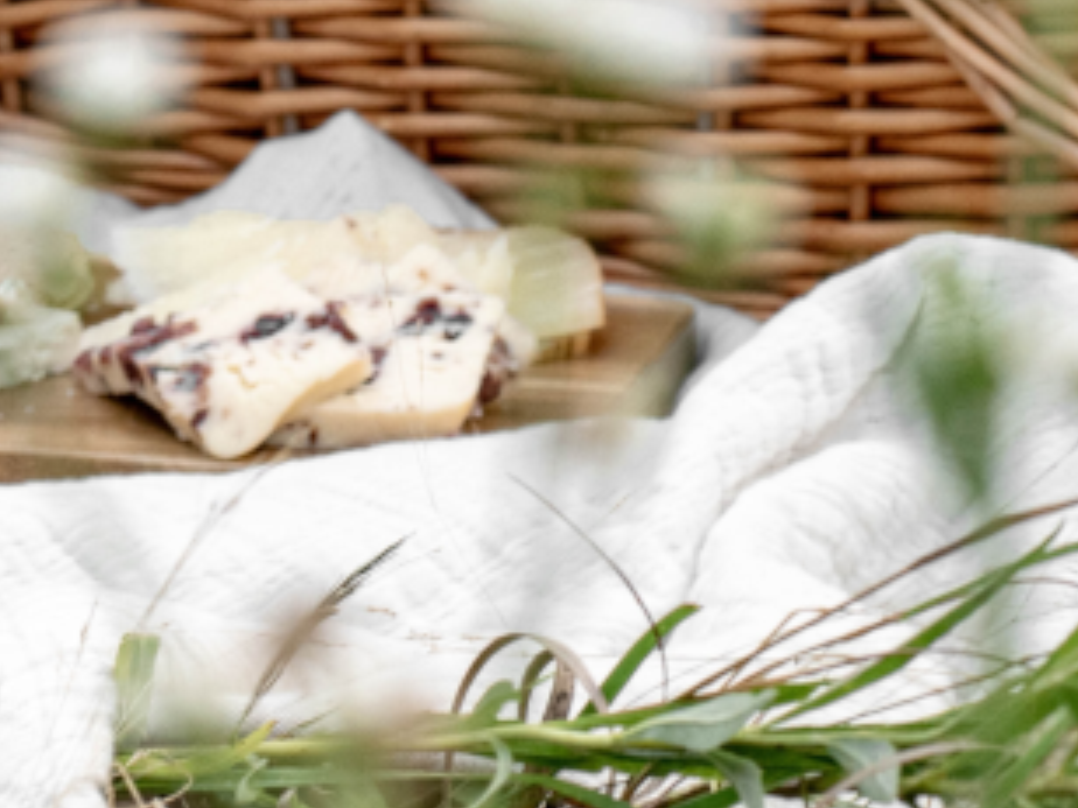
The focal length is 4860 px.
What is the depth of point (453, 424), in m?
0.991
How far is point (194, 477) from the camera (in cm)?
98.4
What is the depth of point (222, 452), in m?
0.987
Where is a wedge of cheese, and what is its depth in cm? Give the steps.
Location: (369, 264)
Edge pixels: (110, 239), (600, 285)
Size in pixels = sqrt((600 - 110)^2 + (285 - 239)^2) = 492 px
Actual size: about 10.5 cm
Distance = focal length * actual size / size in pixels = 4860 * 10.5 / 492 = 103.7 cm
